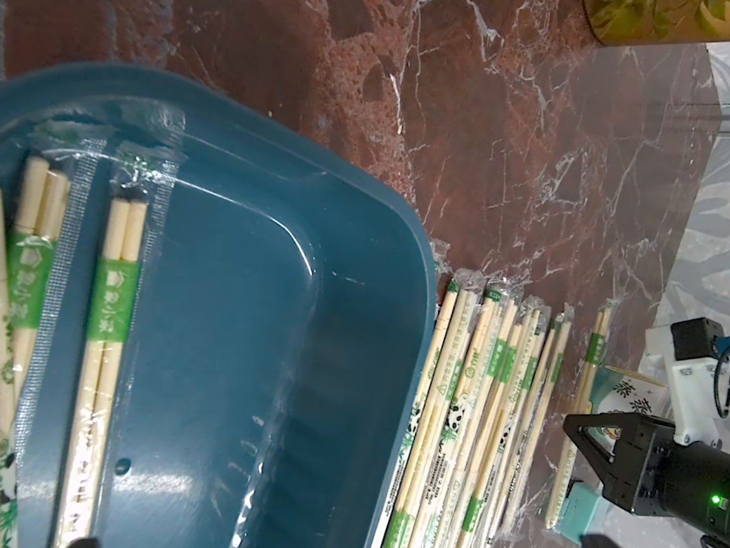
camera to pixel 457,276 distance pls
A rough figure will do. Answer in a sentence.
The z-distance from the camera to pixel 457,276 is 308 millimetres.
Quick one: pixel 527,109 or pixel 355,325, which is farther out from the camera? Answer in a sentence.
From the camera's viewpoint, the farther of pixel 355,325 and pixel 527,109 is pixel 527,109.
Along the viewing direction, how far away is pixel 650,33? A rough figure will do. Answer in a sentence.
The camera depth at pixel 650,33 is 350 millimetres.
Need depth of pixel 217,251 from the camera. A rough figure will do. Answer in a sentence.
From where the picture was taken, pixel 217,251 is about 186 millimetres away.
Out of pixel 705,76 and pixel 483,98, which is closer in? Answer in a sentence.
Pixel 705,76 and pixel 483,98 differ in depth, and the closer of them is pixel 483,98.
